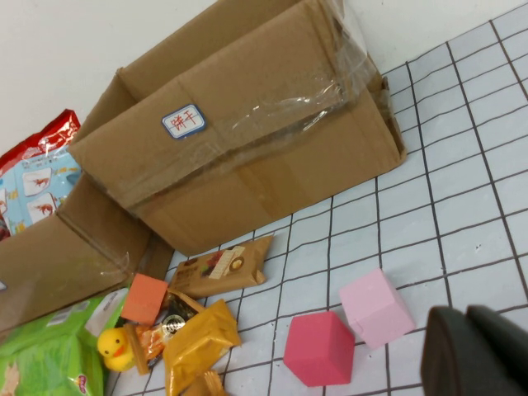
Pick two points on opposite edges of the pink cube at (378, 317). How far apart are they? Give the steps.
Physical size ≈ 4.8 cm
Opposite edges: (357, 280), (392, 341)
Apparent size = √((392 − 357)² + (341 − 280)²) = 70 px
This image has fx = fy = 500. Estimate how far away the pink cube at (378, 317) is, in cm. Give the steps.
Depth = focal length × physical size / apparent size = 500 × 4.8 / 70 = 34.3 cm
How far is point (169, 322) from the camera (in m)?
0.489
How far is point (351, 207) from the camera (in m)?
0.483
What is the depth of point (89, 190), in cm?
52.5
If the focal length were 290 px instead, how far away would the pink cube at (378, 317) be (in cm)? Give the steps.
Depth = focal length × physical size / apparent size = 290 × 4.8 / 70 = 19.9 cm
